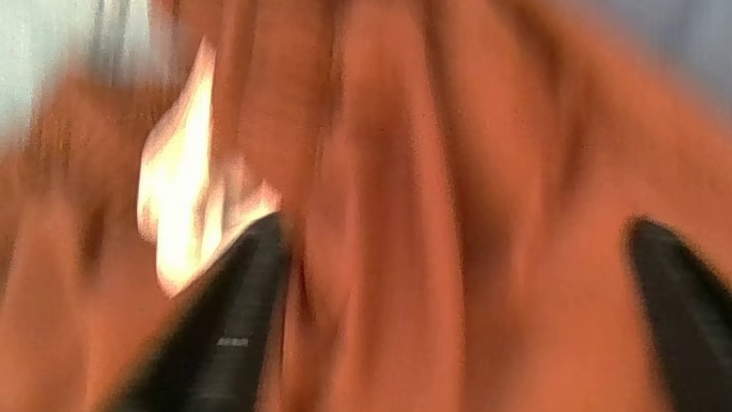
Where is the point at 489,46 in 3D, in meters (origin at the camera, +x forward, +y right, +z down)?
(0.185, 0.038, -0.049)

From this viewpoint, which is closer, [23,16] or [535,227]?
[535,227]

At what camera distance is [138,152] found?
223 millimetres

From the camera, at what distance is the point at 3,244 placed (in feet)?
0.758

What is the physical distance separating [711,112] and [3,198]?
248 mm

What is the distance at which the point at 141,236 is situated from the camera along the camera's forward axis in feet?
0.714

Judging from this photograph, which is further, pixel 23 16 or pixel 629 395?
pixel 23 16

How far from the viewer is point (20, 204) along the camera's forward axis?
0.228 metres

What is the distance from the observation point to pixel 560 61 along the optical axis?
193mm

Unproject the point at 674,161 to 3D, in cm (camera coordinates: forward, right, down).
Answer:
(18.3, 9.6, -1.4)

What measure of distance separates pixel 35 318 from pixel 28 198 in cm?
4.4

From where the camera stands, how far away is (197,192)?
211 millimetres

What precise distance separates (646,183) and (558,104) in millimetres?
37

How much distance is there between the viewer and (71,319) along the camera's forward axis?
0.723 feet

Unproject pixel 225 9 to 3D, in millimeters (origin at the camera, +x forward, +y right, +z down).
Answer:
(227, -51, -71)

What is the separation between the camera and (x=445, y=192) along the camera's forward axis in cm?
18.5

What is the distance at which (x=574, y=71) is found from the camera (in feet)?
0.631

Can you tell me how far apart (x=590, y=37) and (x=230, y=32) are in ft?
0.395

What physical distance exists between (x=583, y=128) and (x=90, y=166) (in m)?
0.172
